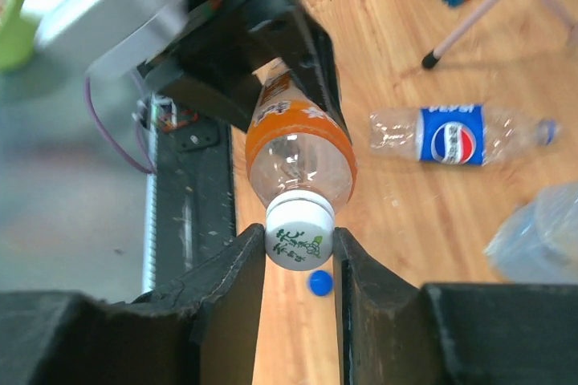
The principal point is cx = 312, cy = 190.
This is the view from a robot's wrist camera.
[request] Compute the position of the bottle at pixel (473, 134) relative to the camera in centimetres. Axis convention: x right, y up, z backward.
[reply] [19.5, 6.8, -41.7]
